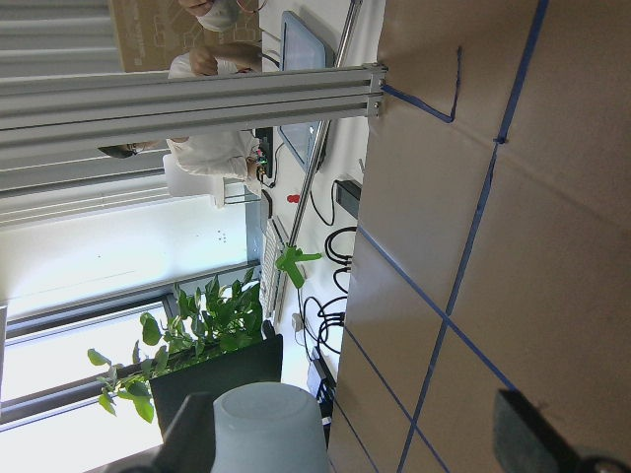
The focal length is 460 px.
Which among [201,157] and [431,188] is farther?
[201,157]

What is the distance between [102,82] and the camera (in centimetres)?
48.1

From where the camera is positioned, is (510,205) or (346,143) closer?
(510,205)

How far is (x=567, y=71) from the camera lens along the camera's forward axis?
0.385 metres

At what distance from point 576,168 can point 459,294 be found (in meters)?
0.224

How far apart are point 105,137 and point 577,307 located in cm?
50.5

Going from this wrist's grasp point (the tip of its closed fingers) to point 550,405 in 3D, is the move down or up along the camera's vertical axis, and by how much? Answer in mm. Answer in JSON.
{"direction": "down", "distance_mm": 119}

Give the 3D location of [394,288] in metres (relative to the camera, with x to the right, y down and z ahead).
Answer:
(0.120, 0.080, 0.711)

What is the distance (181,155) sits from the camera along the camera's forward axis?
1.631m

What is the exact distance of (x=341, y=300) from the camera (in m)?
0.960

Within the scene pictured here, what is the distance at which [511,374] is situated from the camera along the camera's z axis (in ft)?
1.703

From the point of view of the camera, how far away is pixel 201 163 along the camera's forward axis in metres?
1.655

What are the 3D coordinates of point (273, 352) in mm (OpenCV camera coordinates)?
(-108, 283, 1121)

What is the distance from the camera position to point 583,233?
0.403 meters

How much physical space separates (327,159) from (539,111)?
0.602 meters

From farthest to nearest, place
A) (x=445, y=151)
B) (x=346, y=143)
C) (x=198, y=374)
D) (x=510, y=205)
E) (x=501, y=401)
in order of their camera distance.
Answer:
(x=198, y=374), (x=346, y=143), (x=445, y=151), (x=510, y=205), (x=501, y=401)

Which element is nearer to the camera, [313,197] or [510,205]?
[510,205]

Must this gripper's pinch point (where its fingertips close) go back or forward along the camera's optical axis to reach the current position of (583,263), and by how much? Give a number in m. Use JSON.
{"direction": "forward", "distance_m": 0.249}

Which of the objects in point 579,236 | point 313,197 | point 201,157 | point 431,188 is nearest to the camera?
point 579,236

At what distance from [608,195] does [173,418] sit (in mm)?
1029

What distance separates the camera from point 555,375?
463mm

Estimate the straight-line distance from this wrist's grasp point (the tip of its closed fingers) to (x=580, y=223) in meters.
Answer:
0.335

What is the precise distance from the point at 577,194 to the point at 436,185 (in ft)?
0.618

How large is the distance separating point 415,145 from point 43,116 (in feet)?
1.379

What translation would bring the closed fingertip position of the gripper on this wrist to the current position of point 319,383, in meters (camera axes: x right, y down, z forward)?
(-0.005, 0.345, 1.091)

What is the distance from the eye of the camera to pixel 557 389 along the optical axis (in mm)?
464

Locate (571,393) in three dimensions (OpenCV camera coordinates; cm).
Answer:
(25.0, 15.5, 45.0)
